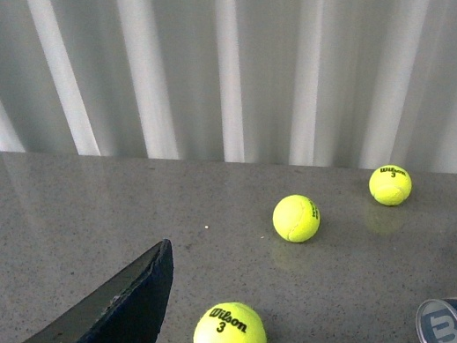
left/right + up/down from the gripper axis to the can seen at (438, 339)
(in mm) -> right by 145 millimeters / down by 234 millimeters
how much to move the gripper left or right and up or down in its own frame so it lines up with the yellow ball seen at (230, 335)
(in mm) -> left by 54 millimeters / down by 206 millimeters
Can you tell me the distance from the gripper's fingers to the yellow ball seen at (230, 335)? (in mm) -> roughly 247 millimeters
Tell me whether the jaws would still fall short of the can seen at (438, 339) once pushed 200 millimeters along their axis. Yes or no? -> no
